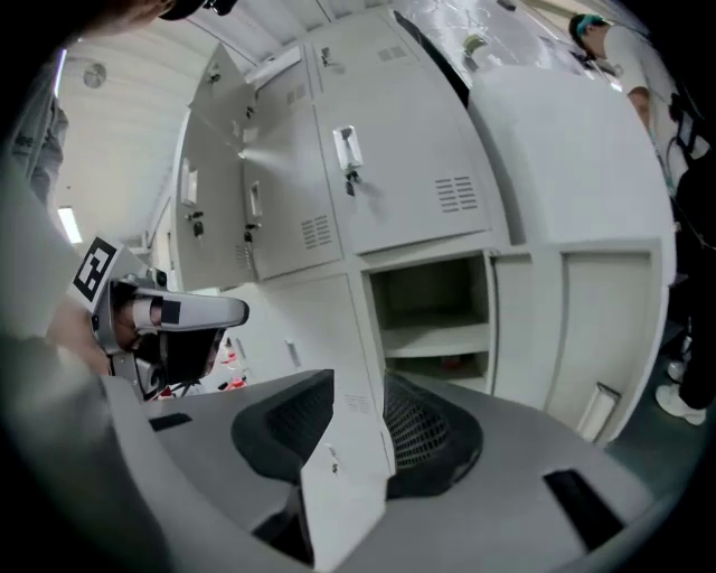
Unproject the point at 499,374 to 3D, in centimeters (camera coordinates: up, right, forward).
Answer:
(-17.9, 29.8, 27.8)

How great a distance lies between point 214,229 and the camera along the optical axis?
307mm

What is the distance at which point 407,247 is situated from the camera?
303mm

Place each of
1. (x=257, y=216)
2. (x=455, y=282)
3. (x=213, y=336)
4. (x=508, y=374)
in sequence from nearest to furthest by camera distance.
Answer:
(x=213, y=336)
(x=508, y=374)
(x=257, y=216)
(x=455, y=282)

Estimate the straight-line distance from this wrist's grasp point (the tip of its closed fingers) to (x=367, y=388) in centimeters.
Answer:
34.7

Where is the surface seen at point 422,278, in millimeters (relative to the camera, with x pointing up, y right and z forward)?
(51, 265, 687)

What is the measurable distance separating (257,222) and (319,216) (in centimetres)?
20.2

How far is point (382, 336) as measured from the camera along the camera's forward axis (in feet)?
1.66

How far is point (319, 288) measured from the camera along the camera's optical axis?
38.3 centimetres

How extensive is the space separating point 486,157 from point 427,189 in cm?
13.9

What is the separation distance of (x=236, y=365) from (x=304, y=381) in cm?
146.7

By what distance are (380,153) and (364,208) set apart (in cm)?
11.7

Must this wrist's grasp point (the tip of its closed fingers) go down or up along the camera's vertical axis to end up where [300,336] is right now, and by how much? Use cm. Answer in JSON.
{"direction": "down", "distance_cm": 7.0}

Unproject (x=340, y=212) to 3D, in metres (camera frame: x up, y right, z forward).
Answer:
(0.163, -0.039, 0.333)

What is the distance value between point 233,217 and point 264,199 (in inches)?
3.82

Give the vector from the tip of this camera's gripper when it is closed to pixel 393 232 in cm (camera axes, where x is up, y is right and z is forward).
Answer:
(15.7, 6.8, 18.4)

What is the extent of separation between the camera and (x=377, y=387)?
0.38 metres

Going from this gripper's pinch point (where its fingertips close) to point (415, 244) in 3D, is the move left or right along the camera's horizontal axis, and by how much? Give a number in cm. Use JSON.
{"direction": "right", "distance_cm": 11.0}

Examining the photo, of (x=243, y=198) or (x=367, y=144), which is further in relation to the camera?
(x=243, y=198)

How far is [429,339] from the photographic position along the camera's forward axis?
425mm

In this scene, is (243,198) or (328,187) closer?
(328,187)

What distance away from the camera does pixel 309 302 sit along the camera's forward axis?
0.40 meters

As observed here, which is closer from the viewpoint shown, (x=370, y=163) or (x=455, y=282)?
(x=370, y=163)

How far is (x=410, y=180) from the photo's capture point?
0.27 meters

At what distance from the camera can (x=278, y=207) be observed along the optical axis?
37.9 centimetres

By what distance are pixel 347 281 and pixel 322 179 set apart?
234 mm

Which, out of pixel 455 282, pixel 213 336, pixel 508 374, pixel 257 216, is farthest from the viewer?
pixel 455 282
